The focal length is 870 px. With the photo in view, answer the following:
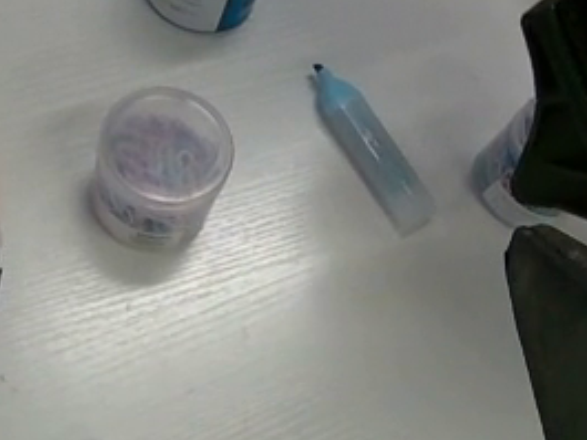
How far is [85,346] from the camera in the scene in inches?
14.97

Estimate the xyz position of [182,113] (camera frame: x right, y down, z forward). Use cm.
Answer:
(-4.9, -4.8, 38.1)

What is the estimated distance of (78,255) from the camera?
0.40 m

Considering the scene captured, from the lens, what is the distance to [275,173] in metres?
0.44

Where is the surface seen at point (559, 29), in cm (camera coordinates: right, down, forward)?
(10.4, -7.5, 33.5)

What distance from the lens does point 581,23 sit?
33.9 cm

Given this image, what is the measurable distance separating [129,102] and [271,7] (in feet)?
0.47

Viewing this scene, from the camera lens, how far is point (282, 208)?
43.6 centimetres

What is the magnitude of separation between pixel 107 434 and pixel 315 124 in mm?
191

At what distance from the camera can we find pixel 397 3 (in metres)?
0.52

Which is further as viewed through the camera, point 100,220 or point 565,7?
point 100,220

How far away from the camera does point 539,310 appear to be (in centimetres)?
13.7

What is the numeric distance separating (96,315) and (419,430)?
0.517ft

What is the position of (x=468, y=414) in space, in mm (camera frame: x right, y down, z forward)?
(83, 92, 422)

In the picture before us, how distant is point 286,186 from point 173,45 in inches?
3.86

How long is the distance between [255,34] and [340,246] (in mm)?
130

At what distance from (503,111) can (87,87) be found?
0.24 m

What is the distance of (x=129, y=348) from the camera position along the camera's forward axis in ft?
1.27

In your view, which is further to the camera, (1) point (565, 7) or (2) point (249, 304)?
(2) point (249, 304)

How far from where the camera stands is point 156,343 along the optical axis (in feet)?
1.28
